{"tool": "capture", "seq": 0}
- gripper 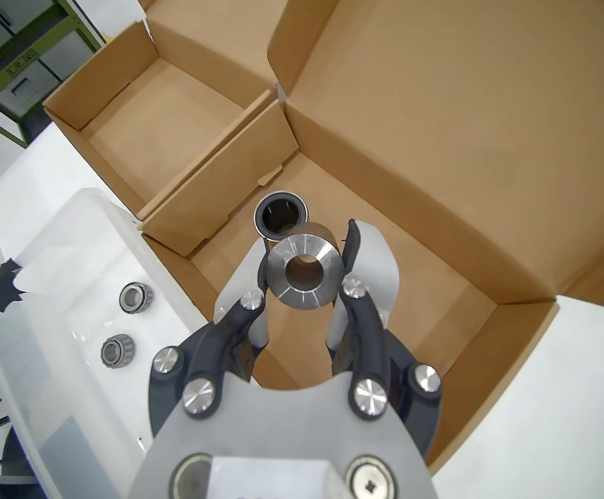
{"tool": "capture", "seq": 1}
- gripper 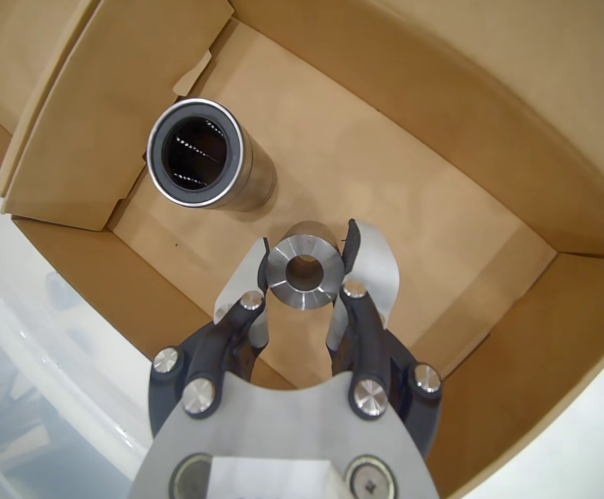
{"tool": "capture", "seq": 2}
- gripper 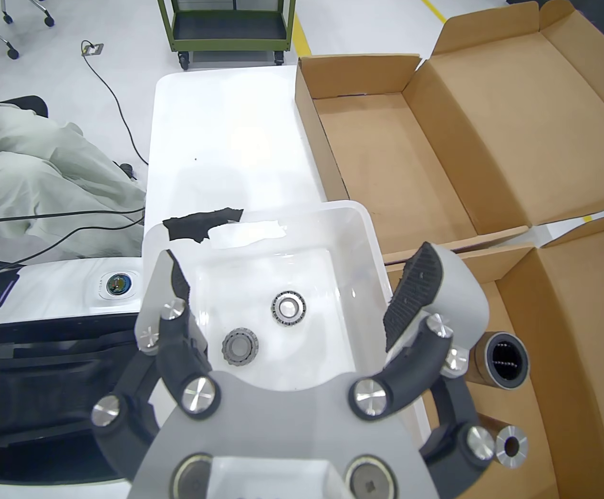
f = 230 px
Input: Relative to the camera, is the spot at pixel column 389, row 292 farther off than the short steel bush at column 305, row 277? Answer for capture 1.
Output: no
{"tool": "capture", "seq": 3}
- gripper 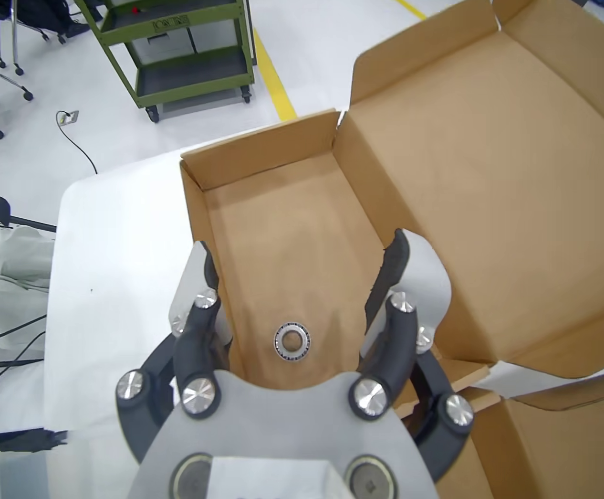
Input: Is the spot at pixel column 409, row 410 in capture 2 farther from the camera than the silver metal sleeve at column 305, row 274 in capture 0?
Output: yes
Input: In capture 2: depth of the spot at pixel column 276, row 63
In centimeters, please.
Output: 123.8 centimeters
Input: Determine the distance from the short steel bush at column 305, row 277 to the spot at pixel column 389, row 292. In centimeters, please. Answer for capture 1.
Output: 4.2 centimeters
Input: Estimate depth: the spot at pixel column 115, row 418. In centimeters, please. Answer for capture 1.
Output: 22.4 centimeters
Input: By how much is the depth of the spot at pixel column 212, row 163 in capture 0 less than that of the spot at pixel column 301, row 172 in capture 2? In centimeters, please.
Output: 9.6 centimeters
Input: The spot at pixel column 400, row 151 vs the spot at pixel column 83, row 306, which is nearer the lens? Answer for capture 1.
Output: the spot at pixel column 400, row 151
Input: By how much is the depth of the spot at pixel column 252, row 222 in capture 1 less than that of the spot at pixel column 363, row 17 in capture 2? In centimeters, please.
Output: 134.7 centimeters
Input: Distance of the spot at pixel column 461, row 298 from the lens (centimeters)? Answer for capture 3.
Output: 19.6 centimeters
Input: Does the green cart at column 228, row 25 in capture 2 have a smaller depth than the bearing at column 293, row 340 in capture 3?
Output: no
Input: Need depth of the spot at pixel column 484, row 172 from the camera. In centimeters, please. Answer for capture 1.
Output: 13.1 centimeters
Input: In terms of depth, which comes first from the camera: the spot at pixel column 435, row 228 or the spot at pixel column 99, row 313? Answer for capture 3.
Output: the spot at pixel column 435, row 228
